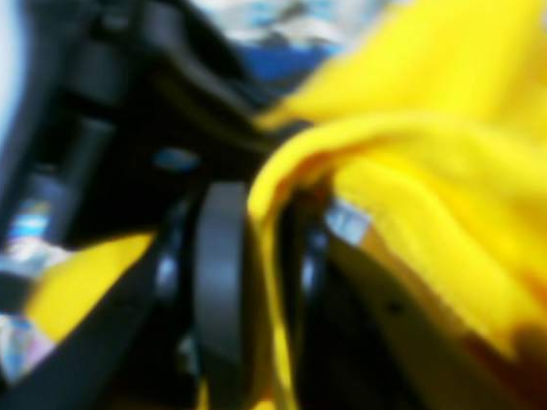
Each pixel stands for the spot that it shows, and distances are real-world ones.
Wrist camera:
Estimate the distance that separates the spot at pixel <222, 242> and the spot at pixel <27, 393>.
I get 4.0 cm.
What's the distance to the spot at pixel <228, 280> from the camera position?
Roughly 9.0 cm.
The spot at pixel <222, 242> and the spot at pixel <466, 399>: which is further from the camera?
The more distant is the spot at pixel <222, 242>.
